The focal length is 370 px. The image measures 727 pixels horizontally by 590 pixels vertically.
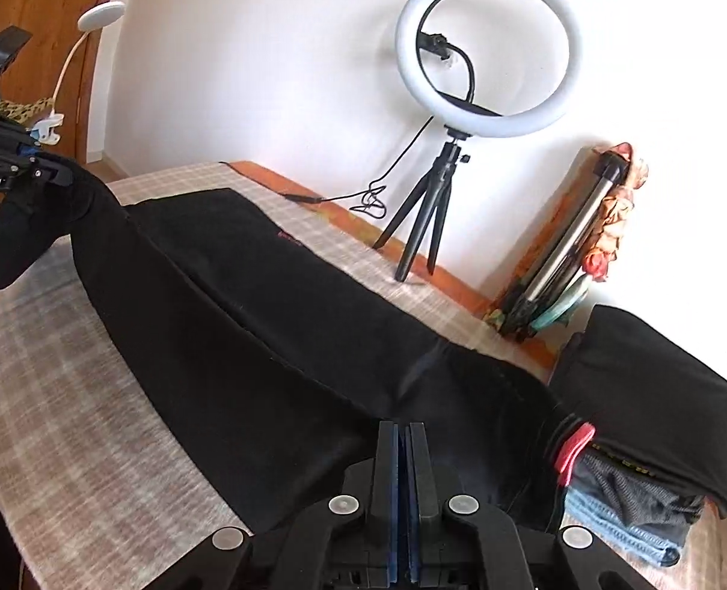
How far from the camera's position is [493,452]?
0.31 metres

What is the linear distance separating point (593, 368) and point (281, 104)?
73.7cm

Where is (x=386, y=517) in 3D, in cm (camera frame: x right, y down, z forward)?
(0.4, 4.6, 6.7)

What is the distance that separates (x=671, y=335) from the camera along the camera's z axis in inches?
15.99

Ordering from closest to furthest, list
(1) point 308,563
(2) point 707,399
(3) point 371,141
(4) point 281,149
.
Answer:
1. (1) point 308,563
2. (2) point 707,399
3. (3) point 371,141
4. (4) point 281,149

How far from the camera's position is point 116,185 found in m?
0.54

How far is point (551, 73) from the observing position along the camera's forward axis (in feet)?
1.34

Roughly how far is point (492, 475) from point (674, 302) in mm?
383

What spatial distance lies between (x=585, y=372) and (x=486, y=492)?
167mm

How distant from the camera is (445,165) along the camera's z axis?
47.2 centimetres

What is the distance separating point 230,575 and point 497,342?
47.7 cm

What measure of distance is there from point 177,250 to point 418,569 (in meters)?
0.45

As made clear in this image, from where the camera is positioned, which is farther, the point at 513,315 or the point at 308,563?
the point at 513,315

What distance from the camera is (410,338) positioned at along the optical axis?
1.334ft

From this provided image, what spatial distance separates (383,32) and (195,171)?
1.425ft

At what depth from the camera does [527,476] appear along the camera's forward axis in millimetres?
276

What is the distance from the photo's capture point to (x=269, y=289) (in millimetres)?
409

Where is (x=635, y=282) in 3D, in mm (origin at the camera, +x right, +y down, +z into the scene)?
(386, -29, 428)

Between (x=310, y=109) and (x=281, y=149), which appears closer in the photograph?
(x=310, y=109)

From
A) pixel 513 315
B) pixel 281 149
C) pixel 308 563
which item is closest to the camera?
pixel 308 563

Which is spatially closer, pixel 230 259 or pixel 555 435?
pixel 555 435

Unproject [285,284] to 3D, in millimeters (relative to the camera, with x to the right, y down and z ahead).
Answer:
(-91, -13, 426)

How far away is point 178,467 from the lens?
226 mm
